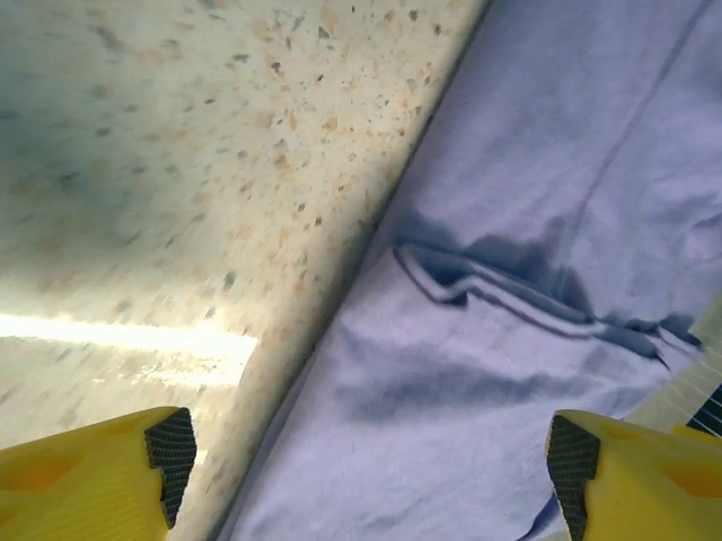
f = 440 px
Between the spot at pixel (26, 246) and the spot at pixel (97, 455), the one more in the foreground is the spot at pixel (97, 455).
From the viewpoint of this photo, the spot at pixel (659, 461) is seven centimetres away.
As for the spot at pixel (531, 354) and the spot at pixel (214, 118), the farther away is the spot at pixel (531, 354).
The distance from the camera to the spot at pixel (525, 386) exceeds that to the spot at pixel (103, 471) by fourteen centimetres.
Measured in 3D, the distance from the spot at pixel (214, 118) to the spot at pixel (97, 455) is seven centimetres.
